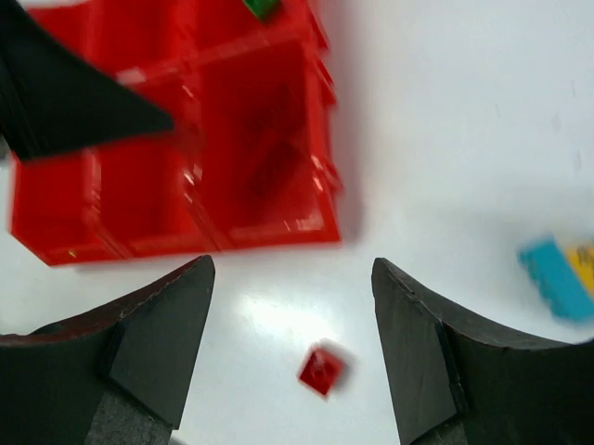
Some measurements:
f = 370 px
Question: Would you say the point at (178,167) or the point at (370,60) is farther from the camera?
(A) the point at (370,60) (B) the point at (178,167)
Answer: (B)

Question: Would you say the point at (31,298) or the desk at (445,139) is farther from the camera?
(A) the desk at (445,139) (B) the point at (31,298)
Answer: (B)

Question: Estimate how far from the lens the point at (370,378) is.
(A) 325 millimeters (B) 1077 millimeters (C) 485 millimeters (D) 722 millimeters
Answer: (A)

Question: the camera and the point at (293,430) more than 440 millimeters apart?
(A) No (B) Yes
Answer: (A)

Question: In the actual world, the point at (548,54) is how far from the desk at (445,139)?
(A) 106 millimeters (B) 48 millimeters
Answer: (A)

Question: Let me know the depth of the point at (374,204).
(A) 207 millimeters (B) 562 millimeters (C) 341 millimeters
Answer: (C)

